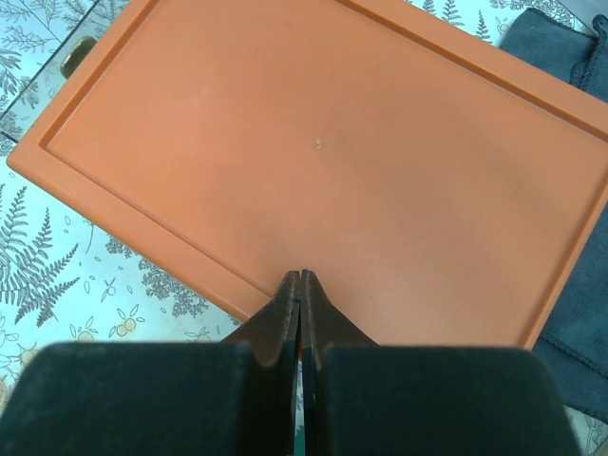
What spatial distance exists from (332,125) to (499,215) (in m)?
0.08

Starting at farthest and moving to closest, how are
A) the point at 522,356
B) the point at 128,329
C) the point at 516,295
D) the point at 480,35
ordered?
the point at 480,35 > the point at 128,329 > the point at 516,295 > the point at 522,356

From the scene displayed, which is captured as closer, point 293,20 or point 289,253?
point 289,253

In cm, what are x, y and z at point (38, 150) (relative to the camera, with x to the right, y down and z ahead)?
(-11.6, -3.6, 16.2)

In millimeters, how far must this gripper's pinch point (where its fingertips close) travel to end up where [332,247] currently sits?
18

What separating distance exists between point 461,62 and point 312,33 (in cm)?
6.9

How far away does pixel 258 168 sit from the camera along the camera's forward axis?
6.32 inches

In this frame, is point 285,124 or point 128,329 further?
point 128,329

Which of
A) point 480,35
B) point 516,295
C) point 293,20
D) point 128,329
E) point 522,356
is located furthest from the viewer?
point 480,35

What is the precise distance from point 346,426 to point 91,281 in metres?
0.32

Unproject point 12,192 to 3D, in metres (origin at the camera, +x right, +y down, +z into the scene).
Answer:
(-0.249, -0.034, 0.316)

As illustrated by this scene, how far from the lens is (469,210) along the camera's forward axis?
0.15 meters

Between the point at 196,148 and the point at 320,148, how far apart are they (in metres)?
0.05

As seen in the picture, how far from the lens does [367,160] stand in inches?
6.29

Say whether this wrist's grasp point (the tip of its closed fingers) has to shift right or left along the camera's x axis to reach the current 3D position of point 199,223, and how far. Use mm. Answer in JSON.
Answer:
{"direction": "left", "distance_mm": 43}

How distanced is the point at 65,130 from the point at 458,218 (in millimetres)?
176

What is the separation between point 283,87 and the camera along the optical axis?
0.550 feet

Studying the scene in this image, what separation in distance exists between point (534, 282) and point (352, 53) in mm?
126

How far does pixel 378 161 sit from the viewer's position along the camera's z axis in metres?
0.16

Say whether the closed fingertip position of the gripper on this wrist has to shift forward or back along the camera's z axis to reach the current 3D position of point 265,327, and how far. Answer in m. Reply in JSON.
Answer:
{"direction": "back", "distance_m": 0.061}

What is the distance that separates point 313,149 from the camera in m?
0.16

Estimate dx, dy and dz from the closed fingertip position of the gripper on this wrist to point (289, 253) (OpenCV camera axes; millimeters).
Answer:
(-5, -11, 4)

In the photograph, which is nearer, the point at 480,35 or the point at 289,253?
the point at 289,253

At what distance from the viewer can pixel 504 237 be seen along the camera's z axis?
152 millimetres

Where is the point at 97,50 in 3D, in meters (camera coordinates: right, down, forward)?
(-0.096, -0.084, 0.170)

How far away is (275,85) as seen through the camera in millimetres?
168

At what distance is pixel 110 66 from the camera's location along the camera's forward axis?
171 mm
